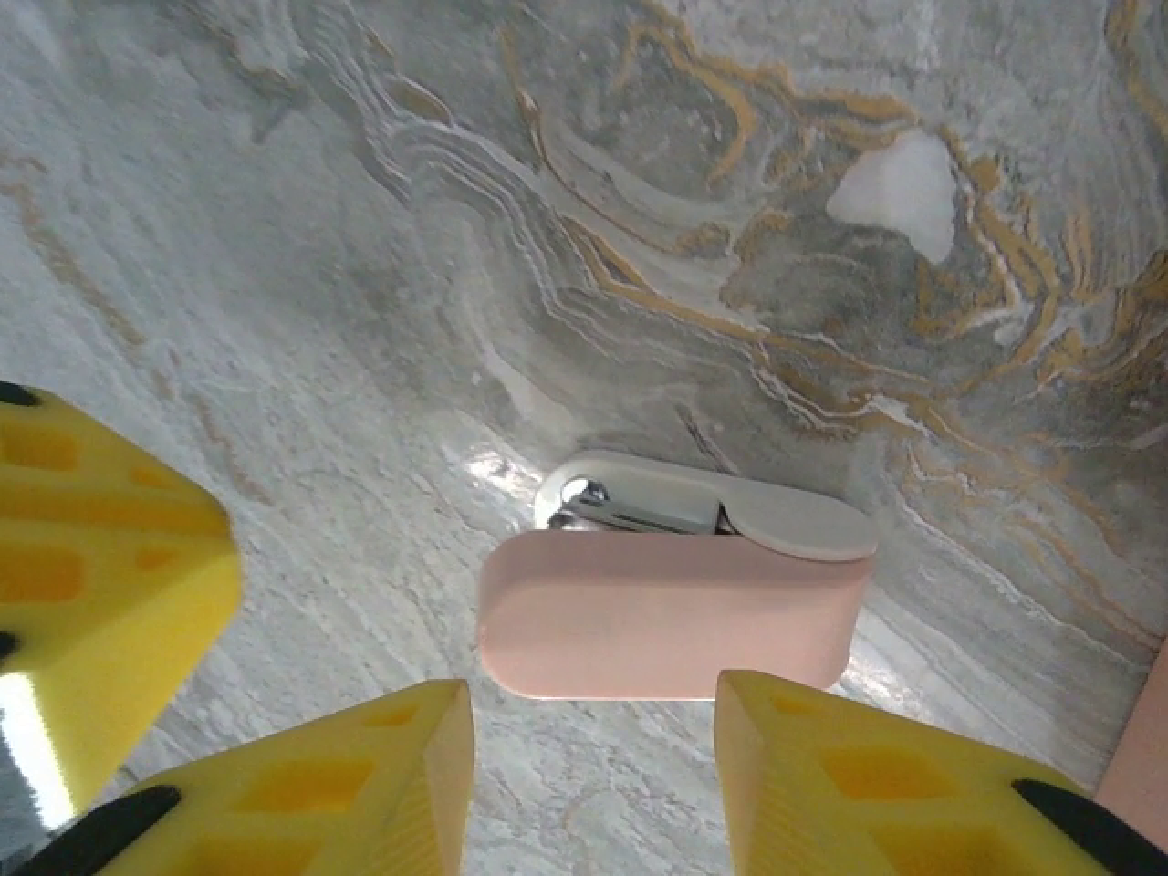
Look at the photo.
How wide is the stapler near (667, 612), so I know how far to open the claw, in mm? 60mm
Please report the distance between the lens and the stapler near (667, 612). (in mm) 108mm
